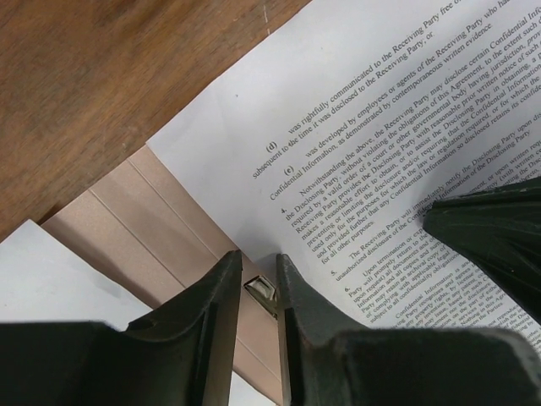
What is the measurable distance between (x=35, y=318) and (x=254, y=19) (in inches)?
6.44

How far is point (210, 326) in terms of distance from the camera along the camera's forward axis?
0.075 metres

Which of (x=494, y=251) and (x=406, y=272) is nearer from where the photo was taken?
(x=494, y=251)

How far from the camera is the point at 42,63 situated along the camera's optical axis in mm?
123

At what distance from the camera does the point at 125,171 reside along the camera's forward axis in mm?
138

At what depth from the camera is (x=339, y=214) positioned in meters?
0.157

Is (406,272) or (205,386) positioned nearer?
(205,386)

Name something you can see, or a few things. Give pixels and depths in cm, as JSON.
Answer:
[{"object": "silver clip", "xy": [262, 293], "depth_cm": 16.4}]

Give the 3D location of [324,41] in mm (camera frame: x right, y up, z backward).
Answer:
(20, 67, -134)

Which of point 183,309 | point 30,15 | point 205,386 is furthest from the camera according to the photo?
point 30,15

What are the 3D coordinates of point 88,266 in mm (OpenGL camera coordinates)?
(-84, -27, -147)

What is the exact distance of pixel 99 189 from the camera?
0.454 ft

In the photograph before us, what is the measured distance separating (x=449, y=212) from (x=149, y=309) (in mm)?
145

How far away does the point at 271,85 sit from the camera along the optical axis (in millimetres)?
136

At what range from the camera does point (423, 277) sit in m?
0.175

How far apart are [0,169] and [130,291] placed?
0.073 m

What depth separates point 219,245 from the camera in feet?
0.503

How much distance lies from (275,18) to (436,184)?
10.6 cm
